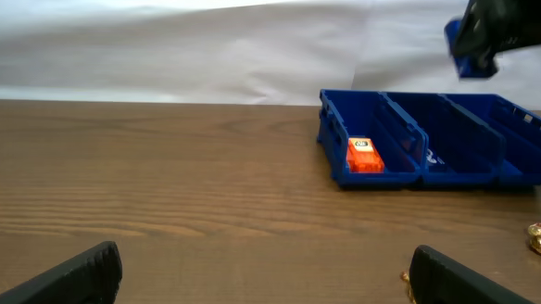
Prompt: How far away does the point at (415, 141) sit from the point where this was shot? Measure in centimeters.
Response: The depth is 38 cm.

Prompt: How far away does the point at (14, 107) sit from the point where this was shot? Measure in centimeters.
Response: The depth is 56 cm.

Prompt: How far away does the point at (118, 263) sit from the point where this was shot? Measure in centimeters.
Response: The depth is 10 cm.

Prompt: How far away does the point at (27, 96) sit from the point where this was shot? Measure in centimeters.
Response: The depth is 59 cm.

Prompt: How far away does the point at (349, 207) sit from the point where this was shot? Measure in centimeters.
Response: The depth is 38 cm.

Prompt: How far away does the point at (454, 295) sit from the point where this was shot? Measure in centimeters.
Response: The depth is 7 cm.

